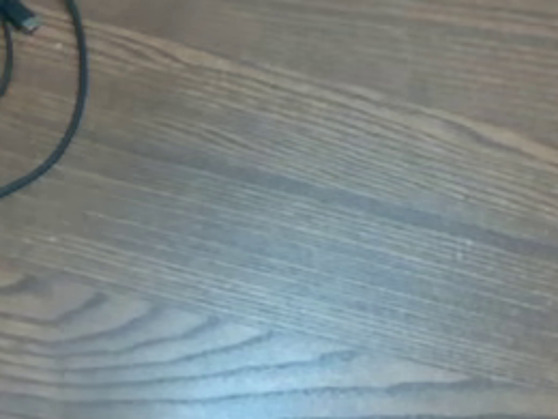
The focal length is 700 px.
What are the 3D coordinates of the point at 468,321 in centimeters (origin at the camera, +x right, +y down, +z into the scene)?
(11.1, 6.5, 40.8)

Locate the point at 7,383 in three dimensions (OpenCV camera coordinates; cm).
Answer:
(-13.6, 8.7, 34.7)

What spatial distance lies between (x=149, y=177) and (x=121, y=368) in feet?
0.353

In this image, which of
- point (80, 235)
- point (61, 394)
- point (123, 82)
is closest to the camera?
point (61, 394)

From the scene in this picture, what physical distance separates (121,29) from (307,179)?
5.78 inches

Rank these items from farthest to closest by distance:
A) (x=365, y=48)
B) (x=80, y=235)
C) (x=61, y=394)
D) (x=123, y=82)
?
(x=365, y=48)
(x=123, y=82)
(x=80, y=235)
(x=61, y=394)

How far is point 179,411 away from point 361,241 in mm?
141

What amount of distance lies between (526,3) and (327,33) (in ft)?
0.509

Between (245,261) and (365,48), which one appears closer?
(245,261)

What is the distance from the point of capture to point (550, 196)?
44.7 cm

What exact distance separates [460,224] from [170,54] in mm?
205

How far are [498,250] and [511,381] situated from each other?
78 millimetres

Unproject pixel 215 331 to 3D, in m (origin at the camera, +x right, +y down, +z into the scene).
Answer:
(-0.034, 0.066, 0.376)

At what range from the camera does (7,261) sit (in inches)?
14.43

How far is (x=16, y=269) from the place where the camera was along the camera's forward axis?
0.366m

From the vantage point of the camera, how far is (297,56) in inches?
17.48

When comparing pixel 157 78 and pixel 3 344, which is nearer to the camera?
pixel 3 344

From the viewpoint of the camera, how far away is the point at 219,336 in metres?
0.376

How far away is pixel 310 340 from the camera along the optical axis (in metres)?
0.385

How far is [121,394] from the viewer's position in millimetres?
356

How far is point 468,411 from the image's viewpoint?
0.390 m

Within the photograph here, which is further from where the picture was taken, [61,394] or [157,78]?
[157,78]

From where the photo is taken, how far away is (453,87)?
1.510 feet
